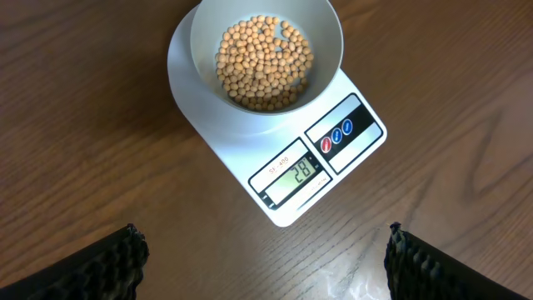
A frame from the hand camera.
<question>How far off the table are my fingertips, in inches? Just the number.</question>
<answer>7.3</answer>
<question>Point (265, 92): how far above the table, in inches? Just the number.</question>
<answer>2.1</answer>
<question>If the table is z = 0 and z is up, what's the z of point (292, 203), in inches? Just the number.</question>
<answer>0.6</answer>
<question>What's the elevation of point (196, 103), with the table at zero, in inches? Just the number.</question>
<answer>1.6</answer>
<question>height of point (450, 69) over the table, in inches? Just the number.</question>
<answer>0.0</answer>
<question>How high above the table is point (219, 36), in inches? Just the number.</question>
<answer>1.9</answer>
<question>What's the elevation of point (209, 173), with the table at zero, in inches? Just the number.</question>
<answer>0.0</answer>
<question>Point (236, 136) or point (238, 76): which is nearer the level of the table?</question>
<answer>point (236, 136)</answer>
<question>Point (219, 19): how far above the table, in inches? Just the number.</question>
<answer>2.3</answer>
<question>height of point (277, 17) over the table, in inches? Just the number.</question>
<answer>1.8</answer>
